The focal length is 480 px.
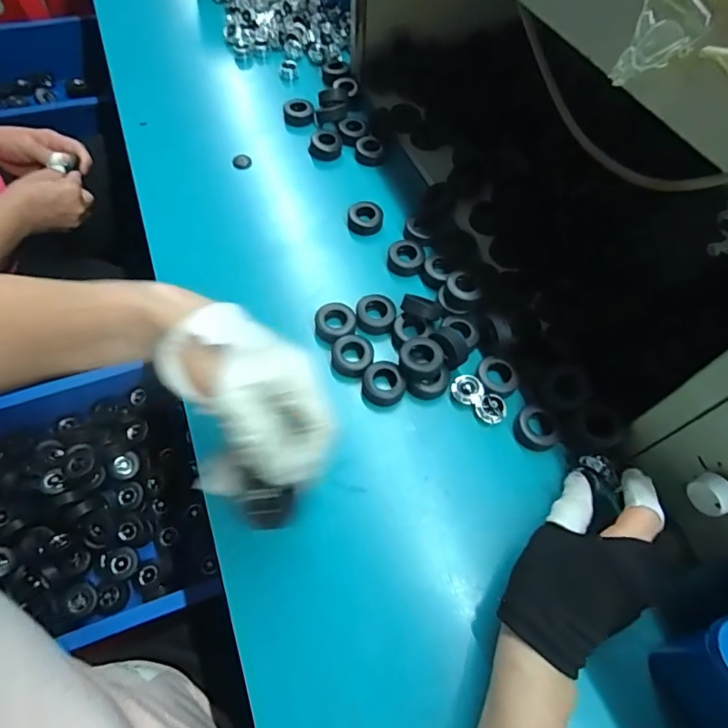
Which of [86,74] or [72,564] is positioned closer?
[72,564]

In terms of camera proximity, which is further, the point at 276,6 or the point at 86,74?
the point at 86,74

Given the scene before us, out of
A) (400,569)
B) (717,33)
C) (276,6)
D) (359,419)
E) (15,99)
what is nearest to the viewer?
(717,33)

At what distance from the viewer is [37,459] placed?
2.024 ft

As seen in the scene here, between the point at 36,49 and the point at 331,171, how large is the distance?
86.4 centimetres

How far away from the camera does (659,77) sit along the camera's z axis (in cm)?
24.2

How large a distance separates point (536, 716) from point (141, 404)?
567 mm

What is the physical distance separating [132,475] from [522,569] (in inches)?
19.72

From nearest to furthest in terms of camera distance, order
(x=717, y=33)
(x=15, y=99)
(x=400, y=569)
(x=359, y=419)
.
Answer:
(x=717, y=33) → (x=400, y=569) → (x=359, y=419) → (x=15, y=99)

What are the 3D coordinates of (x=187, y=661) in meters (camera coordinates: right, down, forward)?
(-0.172, 0.289, 0.464)

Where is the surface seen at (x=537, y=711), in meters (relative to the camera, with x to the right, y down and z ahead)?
(0.096, 0.192, 0.263)

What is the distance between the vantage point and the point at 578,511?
320 millimetres

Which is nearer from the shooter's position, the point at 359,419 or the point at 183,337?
the point at 183,337

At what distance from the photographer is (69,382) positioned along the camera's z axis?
1.997ft

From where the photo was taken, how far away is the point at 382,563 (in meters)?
0.358

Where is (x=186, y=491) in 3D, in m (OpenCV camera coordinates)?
(-0.232, 0.167, 0.624)

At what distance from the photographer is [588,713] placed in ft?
1.046

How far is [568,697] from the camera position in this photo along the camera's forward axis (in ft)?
0.916

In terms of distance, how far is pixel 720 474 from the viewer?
0.302 m

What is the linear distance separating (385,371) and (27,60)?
3.644 feet

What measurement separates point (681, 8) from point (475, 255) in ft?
0.857

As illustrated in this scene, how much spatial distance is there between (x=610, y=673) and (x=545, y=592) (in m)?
0.104

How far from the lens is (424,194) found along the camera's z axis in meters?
0.519
